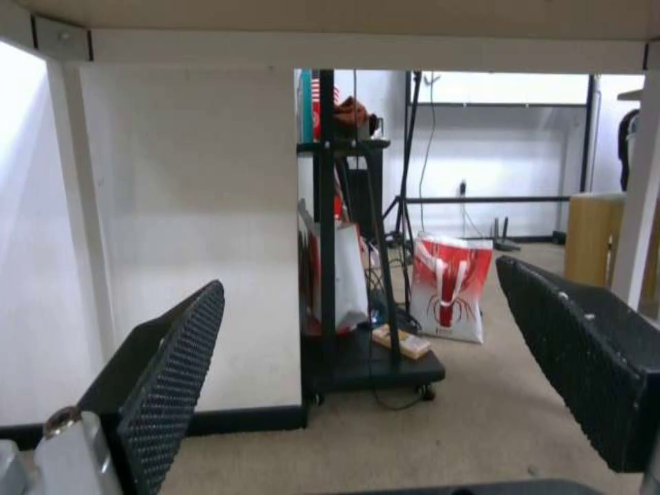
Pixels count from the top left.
1. Hey, how wide's the red-white bag seen at (450, 289)?
0.26 m.
